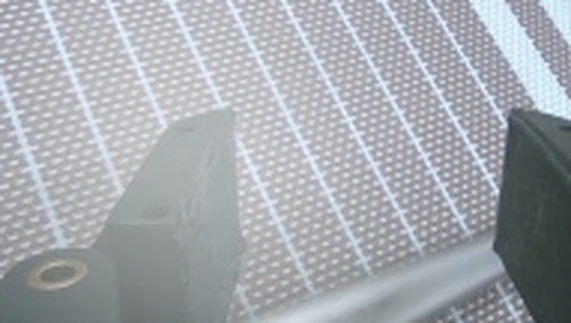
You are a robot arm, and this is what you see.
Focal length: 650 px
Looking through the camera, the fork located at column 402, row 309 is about 12.7 cm away.
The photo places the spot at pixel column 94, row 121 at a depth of 13.4 cm.
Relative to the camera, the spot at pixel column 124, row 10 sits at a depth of 14.7 cm.
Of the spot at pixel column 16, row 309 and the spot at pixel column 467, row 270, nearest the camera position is the spot at pixel column 16, row 309.
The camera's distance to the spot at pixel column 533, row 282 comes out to 9.7 cm.
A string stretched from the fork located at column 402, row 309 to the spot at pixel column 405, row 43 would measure 6.8 cm.
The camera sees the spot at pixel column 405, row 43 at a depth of 16.0 cm.
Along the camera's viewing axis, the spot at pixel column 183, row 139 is 10.0 cm out.
